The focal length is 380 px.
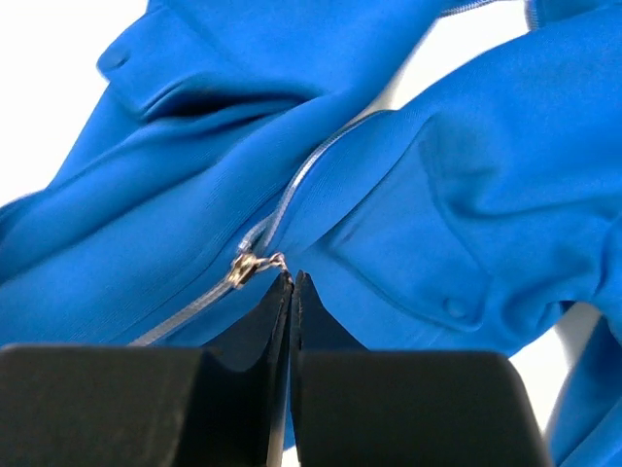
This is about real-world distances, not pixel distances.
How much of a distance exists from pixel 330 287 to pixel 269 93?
0.405ft

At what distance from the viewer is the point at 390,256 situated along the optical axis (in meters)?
0.24

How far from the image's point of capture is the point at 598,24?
8.81 inches

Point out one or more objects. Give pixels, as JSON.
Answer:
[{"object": "slider", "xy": [243, 268]}]

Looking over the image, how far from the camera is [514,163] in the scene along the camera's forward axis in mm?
236

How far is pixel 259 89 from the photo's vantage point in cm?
22.9

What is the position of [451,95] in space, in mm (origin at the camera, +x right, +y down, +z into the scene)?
(83, -85, 225)

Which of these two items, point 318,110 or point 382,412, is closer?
point 382,412

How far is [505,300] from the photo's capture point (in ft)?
0.92

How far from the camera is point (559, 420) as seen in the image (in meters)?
0.29

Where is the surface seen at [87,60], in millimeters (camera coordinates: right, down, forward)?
(-169, -135, 284)

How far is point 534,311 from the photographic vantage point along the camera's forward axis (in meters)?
0.27

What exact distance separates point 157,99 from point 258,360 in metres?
0.20

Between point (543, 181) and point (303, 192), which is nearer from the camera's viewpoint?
point (303, 192)

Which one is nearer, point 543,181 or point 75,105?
point 543,181

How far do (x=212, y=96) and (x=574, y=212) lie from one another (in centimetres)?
25.5

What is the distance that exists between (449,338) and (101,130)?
25.8 cm

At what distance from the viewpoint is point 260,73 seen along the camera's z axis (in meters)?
0.23
